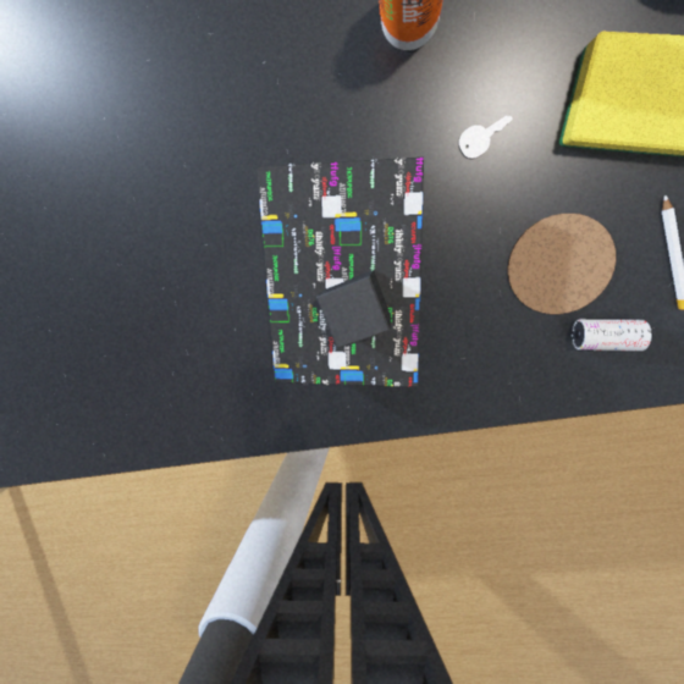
(1) Tell me how far into the scene the battery seen at x=611, y=335 sits, measured from the camera.
Solution: 12.7 in.
(2) Tell me how far into the scene the pencil seen at x=674, y=251 sits, measured from the camera.
Solution: 12.4 in.
(3) Tell me how far into the scene the coaster seen at x=561, y=263 sits, measured from the camera.
Solution: 13.1 in.
(4) Tell me how far into the scene the key seen at x=479, y=138 sits, measured from the camera.
Solution: 12.4 in.
(5) Tell me how far into the scene the sponge seen at x=628, y=95 sits, measured from the camera.
Solution: 10.8 in.
(6) Tell me how far into the scene the box seen at x=335, y=247 sits, measured from the camera.
Solution: 11.4 in.
(7) Which one is deeper in the image, the block seen at x=354, y=309 or the surface at x=573, y=616?
Solution: The surface at x=573, y=616.
(8) How far is the sponge seen at x=628, y=95 away from the block seen at x=354, y=309?
Solution: 9.8 in.
